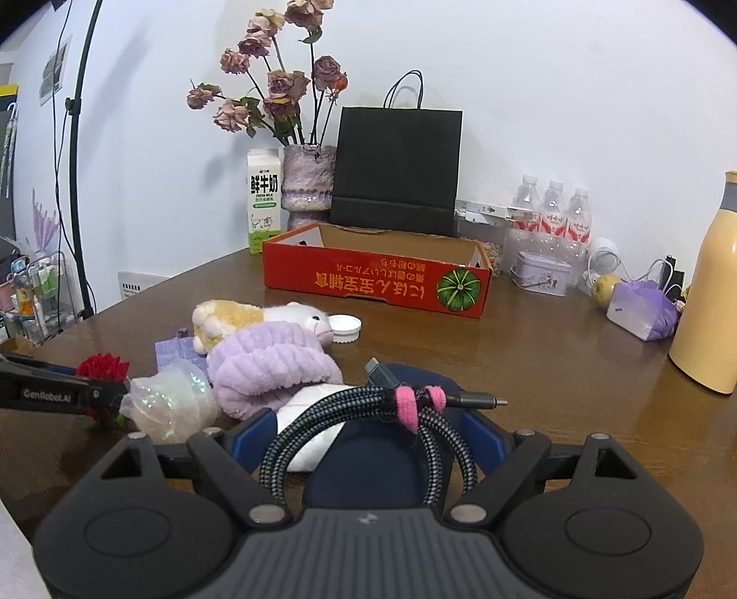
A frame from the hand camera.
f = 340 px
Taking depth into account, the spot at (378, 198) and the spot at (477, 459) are 62.4 cm apart.
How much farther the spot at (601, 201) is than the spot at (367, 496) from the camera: 44.7 cm.
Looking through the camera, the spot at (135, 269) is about 107.3 cm away.
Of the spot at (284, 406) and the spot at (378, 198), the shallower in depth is the spot at (284, 406).
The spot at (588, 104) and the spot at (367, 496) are 85.4 cm apart.
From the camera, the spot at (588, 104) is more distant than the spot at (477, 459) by 40.7 cm.
